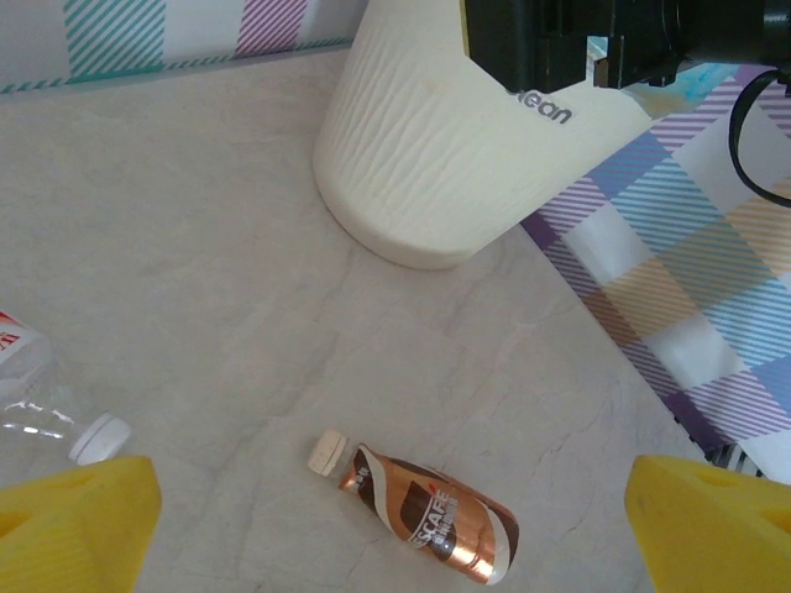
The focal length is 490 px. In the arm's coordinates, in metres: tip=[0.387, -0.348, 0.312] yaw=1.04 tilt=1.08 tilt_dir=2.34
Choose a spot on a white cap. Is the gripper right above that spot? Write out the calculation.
White cap: at (328, 450)
Spot straight below the gripper: (191, 566)
Error right in the picture ~ 0.077 m
Error up in the picture ~ 0.076 m
Picture right, in the arm's axes = (cos(yaw), sin(yaw)) = (cos(1.04), sin(1.04)) = (0.506, 0.862)
Picture up, in the arm's axes = (-sin(yaw), cos(yaw)) = (-0.862, 0.506)
Move = error right * picture right + error up * picture up = 0.077 * (0.506, 0.862) + 0.076 * (-0.862, 0.506) = (-0.027, 0.105) m
Goal = tip + move = (0.387, -0.348) + (-0.027, 0.105) = (0.360, -0.243) m
Distance to move = sqrt((-0.027)**2 + 0.105**2) = 0.108 m
Lined up (within 0.02 m)? 0.108 >= 0.02, so no
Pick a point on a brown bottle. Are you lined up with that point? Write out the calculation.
Brown bottle: at (429, 509)
Spot straight below the gripper: (191, 566)
Error right in the picture ~ 0.146 m
Error up in the picture ~ 0.037 m
Picture right, in the arm's axes = (cos(yaw), sin(yaw)) = (cos(1.04), sin(1.04)) = (0.506, 0.862)
Picture up, in the arm's axes = (-sin(yaw), cos(yaw)) = (-0.862, 0.506)
Move = error right * picture right + error up * picture up = 0.146 * (0.506, 0.862) + 0.037 * (-0.862, 0.506) = (0.042, 0.145) m
Goal = tip + move = (0.387, -0.348) + (0.042, 0.145) = (0.429, -0.203) m
Distance to move = sqrt(0.042**2 + 0.145**2) = 0.151 m
Lined up (within 0.02 m)? 0.151 >= 0.02, so no
